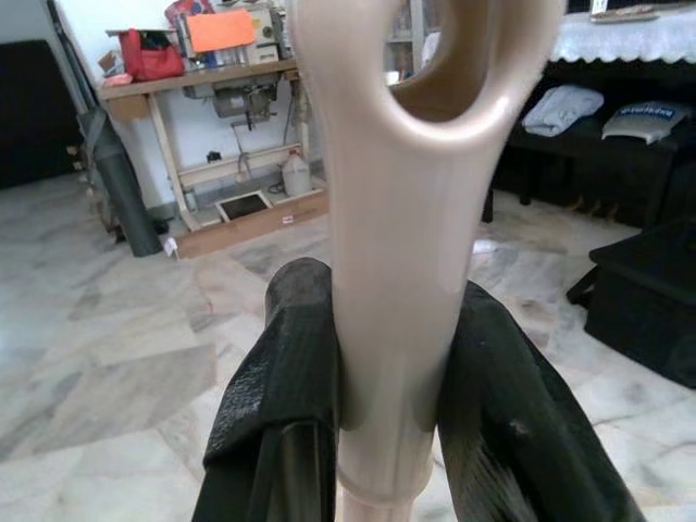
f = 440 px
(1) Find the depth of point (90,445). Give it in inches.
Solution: about 40.9 in
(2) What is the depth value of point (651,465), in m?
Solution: about 0.855 m
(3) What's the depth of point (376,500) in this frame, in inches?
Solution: about 3.9 in
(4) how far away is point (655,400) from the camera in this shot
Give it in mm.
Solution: about 966 mm
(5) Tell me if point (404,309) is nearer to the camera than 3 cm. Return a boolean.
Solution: false
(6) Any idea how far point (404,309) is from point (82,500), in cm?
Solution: about 113.7 cm
